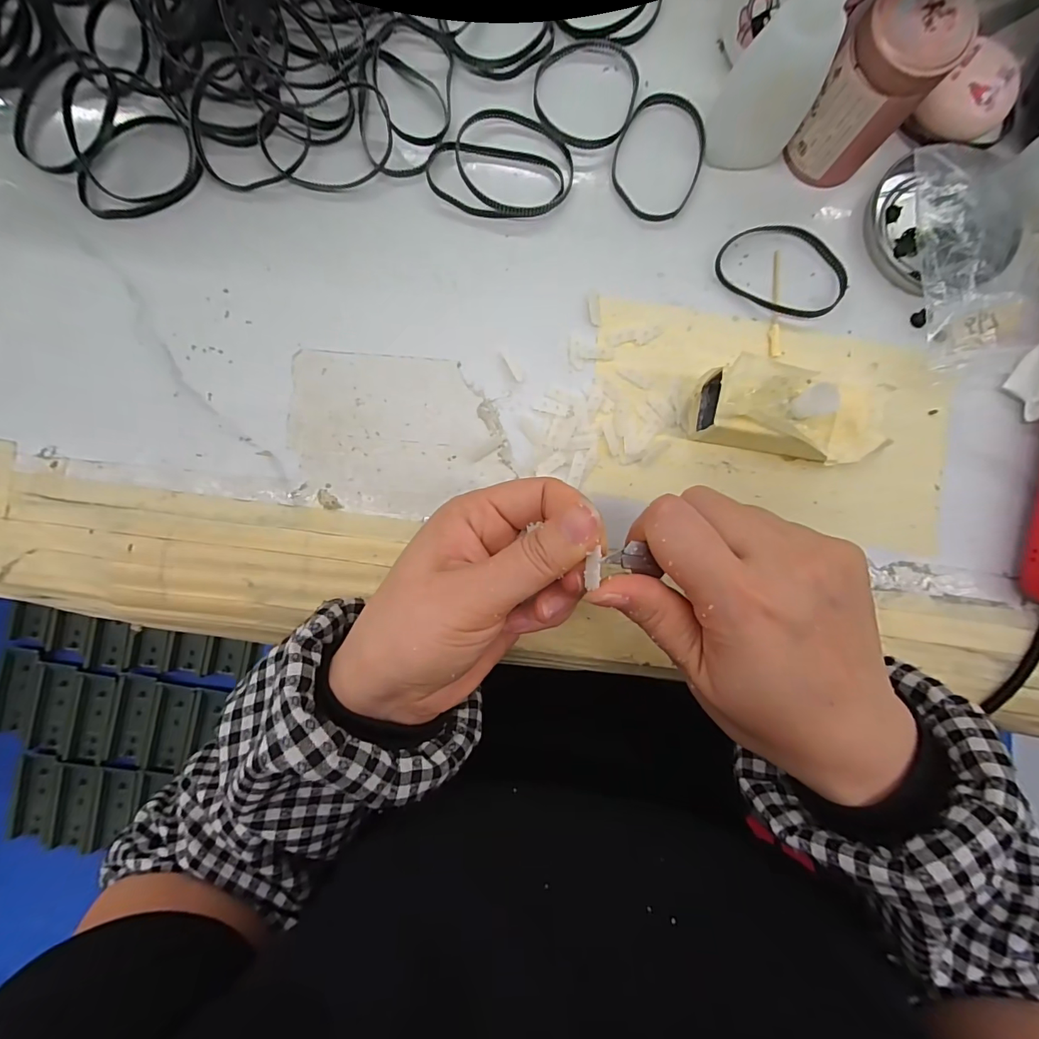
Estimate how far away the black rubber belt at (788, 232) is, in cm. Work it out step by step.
Endpoints: (714, 272), (846, 272)
True span ≈ 7.3 cm
Apparent span = 846 − 714 = 132 px
Focal length ≈ 460 px
Depth = focal length × true span / apparent span = 460 × 7.3 / 132 = 25.4 cm
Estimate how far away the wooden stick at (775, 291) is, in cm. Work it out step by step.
Endpoints: (775, 251), (775, 358)
True span ≈ 5.8 cm
Apparent span = 358 − 251 = 107 px
Depth = focal length × true span / apparent span = 460 × 5.8 / 107 = 24.9 cm
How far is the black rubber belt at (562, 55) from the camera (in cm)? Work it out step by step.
Endpoints: (585, 39), (585, 151)
True span ≈ 6.1 cm
Apparent span = 151 − 39 = 112 px
Depth = focal length × true span / apparent span = 460 × 6.1 / 112 = 25.1 cm
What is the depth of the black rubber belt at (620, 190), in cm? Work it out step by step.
Endpoints: (658, 92), (658, 223)
True span ≈ 7.1 cm
Apparent span = 223 − 92 = 131 px
Depth = focal length × true span / apparent span = 460 × 7.1 / 131 = 24.9 cm
